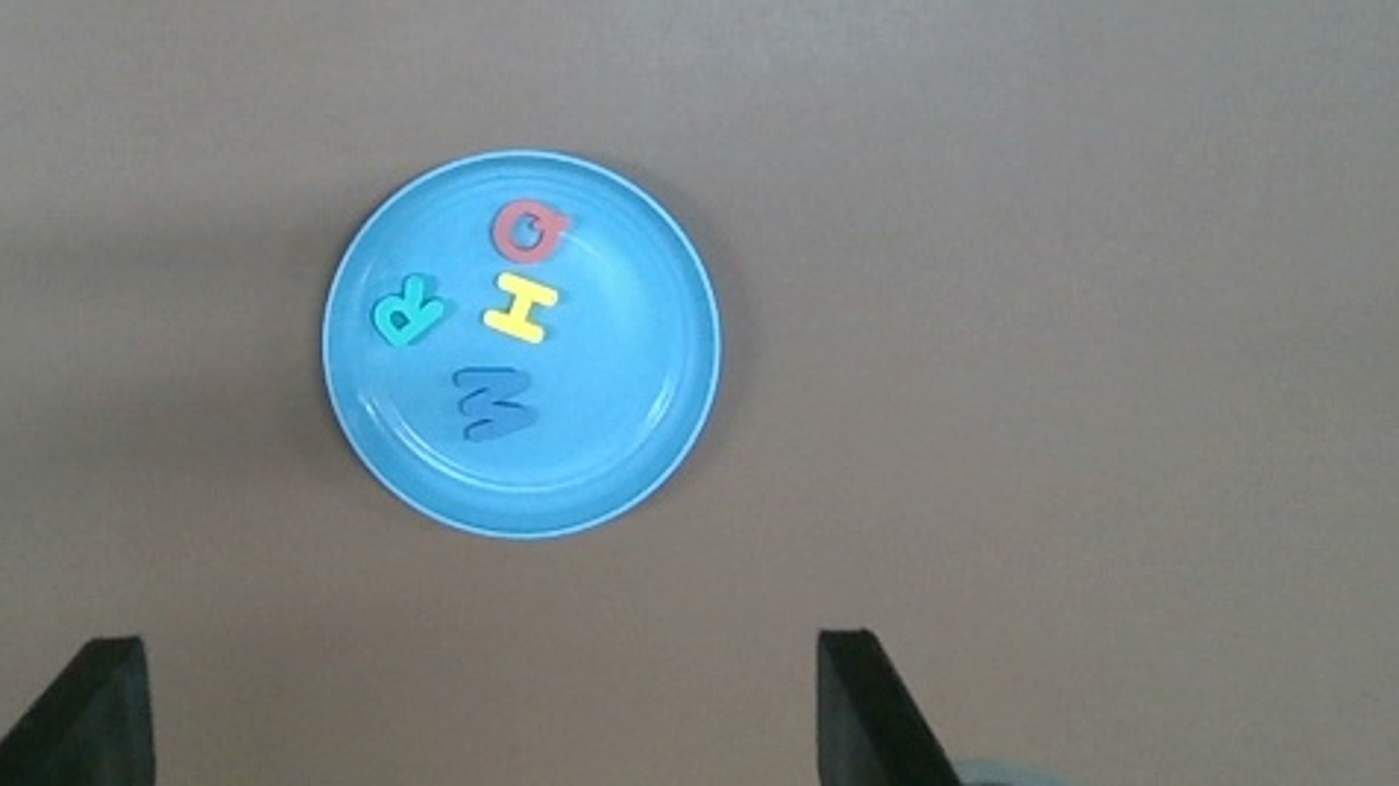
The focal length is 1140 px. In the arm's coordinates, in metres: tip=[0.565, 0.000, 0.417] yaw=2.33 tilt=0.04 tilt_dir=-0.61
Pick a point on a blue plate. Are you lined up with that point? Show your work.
Blue plate: at (649, 414)
Where the gripper would land: (561, 253)
Gap right in the picture ≈ 0.044 m
Gap up in the picture ≈ -0.084 m
Picture right, in the arm's axes = (cos(yaw), sin(yaw)) = (cos(2.33), sin(2.33)) = (-0.688, 0.725)
Picture up, in the arm's axes = (-sin(yaw), cos(yaw)) = (-0.725, -0.688)
Move = gap right × picture right + gap up × picture up = 0.044 × (-0.688, 0.725) + (-0.084) × (-0.725, -0.688) = (0.031, 0.090) m
Goal = tip + move = (0.565, 0.000) + (0.031, 0.090) = (0.596, 0.090) m
Distance to move = √(0.031² + 0.090²) = 0.095 m
Lined up (within 0.02 m)? 0.095 ≥ 0.02, so no
